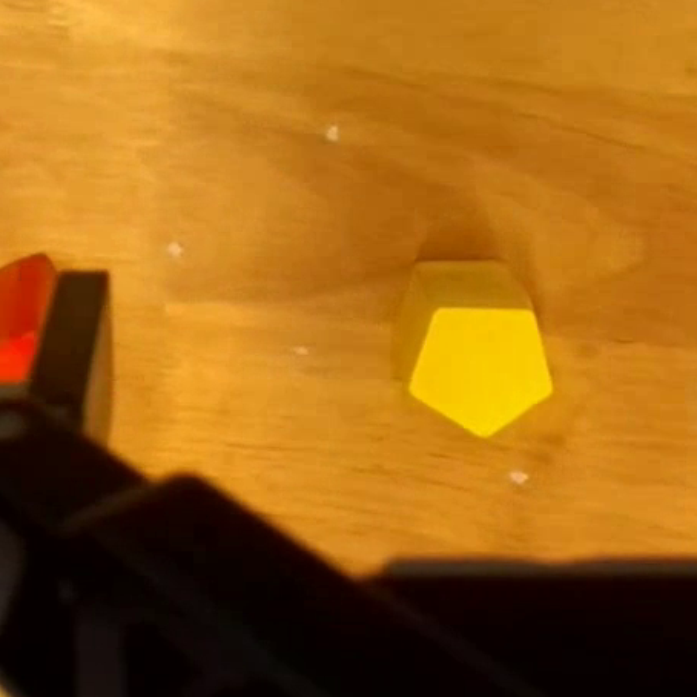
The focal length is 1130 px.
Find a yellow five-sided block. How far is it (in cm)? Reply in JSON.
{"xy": [473, 370], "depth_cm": 30.8}
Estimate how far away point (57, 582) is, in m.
0.098
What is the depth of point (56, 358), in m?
0.129
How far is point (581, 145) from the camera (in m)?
0.333
